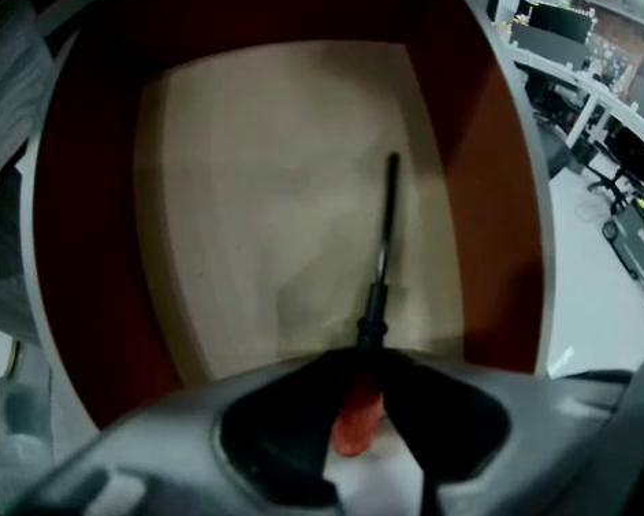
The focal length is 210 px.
<question>In three-dimensional space, how far apart are pixel <538, 177> and the screwdriver at <384, 233>? (in m)</question>
<answer>0.072</answer>
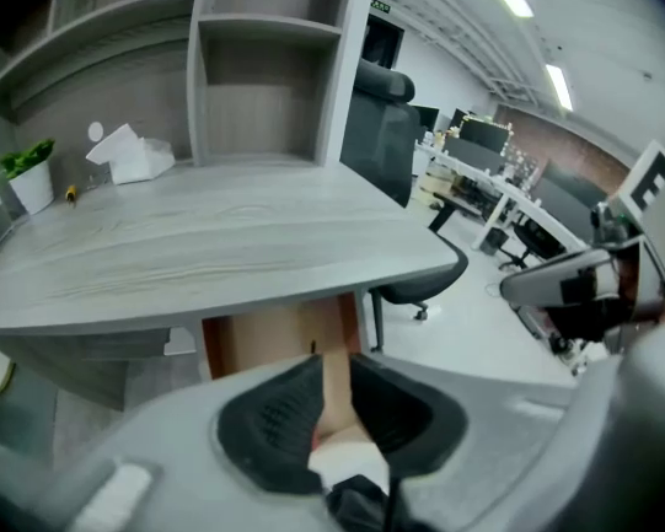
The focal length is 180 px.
<question>In three-dimensional space, how far apart are pixel <237, 170> and the drawer at <259, 338>? (in m)</question>
<answer>0.284</answer>
